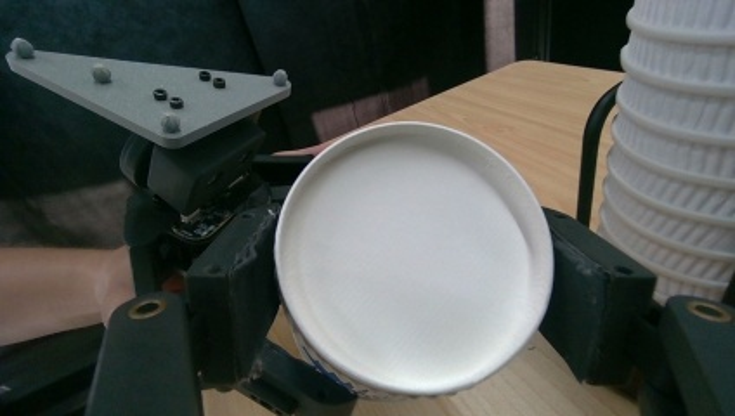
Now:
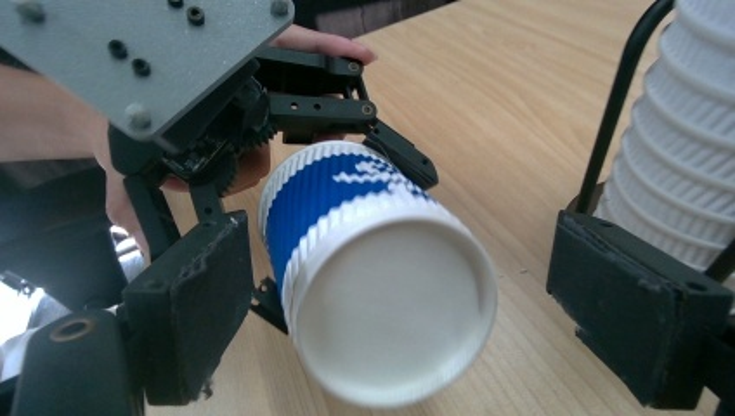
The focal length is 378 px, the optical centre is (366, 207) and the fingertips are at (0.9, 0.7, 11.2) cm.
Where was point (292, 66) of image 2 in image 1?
[290, 166]
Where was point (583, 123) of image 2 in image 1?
[567, 196]
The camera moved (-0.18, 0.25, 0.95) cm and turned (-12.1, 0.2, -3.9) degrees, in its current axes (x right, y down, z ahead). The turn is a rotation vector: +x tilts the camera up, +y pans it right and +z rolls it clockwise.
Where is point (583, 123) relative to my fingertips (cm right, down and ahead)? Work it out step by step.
Match in image 1: (567, 196)
Lens distortion: small, but the shift is too small to rely on once the turn is undone
Depth ≈ 29.2 cm
Right of the camera = (x - centre x) × depth / focal length = (583 - 366) × 29.2 / 378 = 16.8 cm
Down from the camera = (y - centre y) × depth / focal length = (123 - 207) × 29.2 / 378 = -6.5 cm
Offset = (right, down, depth) - fingertips = (16.8, -6.5, 29.2) - (0.9, 0.7, 11.2) = (15.9, -7.2, 18.0) cm
Would the fingertips close on that exact spot? no
